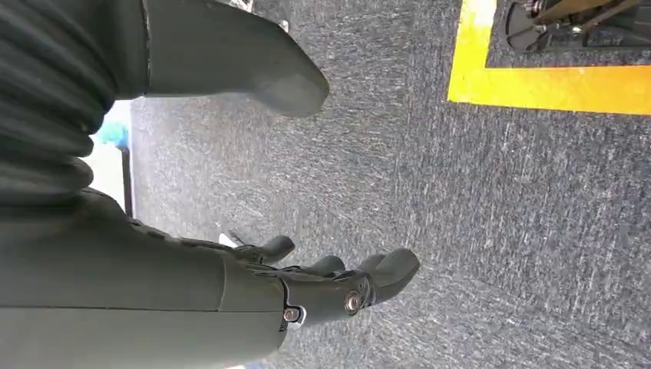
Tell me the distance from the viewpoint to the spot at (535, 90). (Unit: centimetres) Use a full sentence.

Relative to the camera, the spot at (535, 90) sits at a depth of 49.1 cm.

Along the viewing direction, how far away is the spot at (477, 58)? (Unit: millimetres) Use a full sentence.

Looking through the camera, the spot at (477, 58) is about 549 mm away.

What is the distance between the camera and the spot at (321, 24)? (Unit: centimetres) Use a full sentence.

Measured from the camera, the spot at (321, 24) is 81.8 cm away.

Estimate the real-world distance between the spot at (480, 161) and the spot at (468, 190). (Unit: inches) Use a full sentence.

The Euclidean distance from the spot at (480, 161) to the spot at (468, 190) measures 2.1 in.

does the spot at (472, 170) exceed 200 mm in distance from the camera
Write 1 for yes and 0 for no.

1

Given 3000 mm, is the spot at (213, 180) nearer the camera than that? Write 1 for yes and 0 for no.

1

